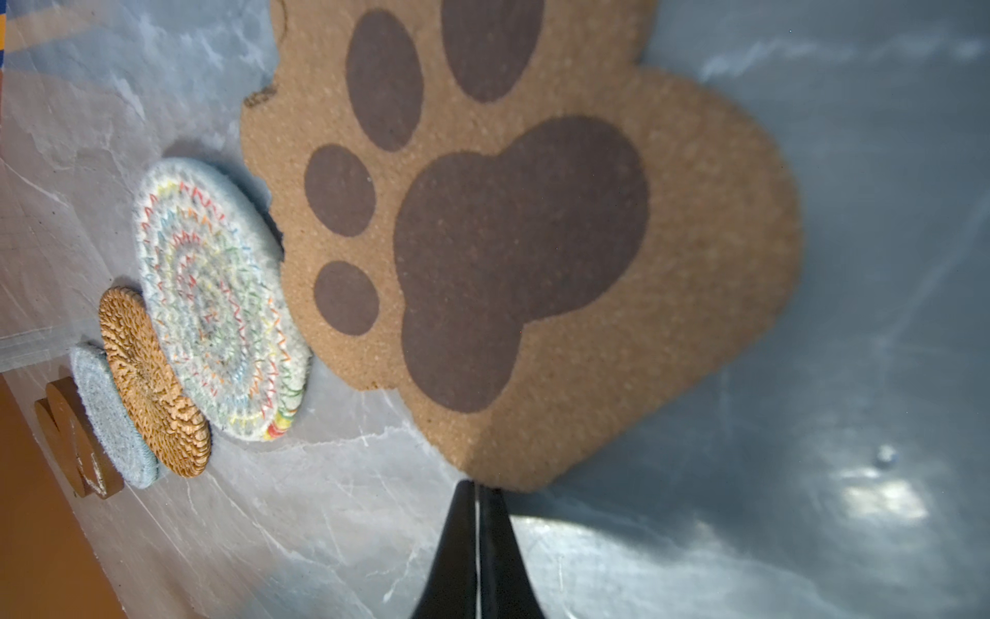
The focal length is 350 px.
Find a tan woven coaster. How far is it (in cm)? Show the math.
Location: (170, 422)
Opposite edges: (103, 295), (197, 474)
Apparent span = sqrt((197 - 103)^2 + (474 - 295)^2) = 202 px
Physical span: about 10.7 cm
Distance from the camera = focal length * physical span / apparent span = 350 * 10.7 / 202 = 18.5 cm
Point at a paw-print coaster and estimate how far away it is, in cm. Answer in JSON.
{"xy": [534, 211], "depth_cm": 6.4}
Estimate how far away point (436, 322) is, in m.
0.083
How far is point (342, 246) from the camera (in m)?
0.091
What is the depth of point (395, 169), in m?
0.077
